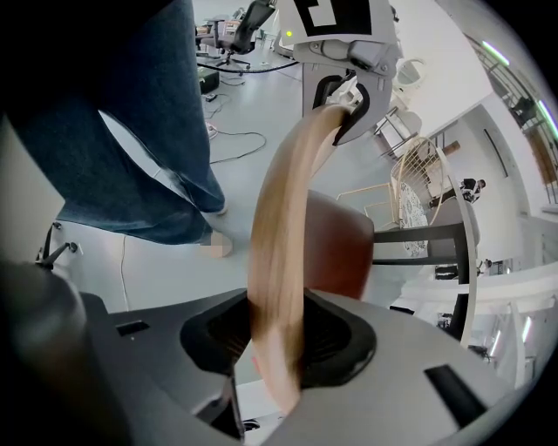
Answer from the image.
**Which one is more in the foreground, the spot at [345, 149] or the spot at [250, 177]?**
spot at [250, 177]

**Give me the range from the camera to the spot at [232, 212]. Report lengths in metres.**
0.721

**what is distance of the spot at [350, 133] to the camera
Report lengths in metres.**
0.134

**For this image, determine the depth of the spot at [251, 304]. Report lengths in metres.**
0.085

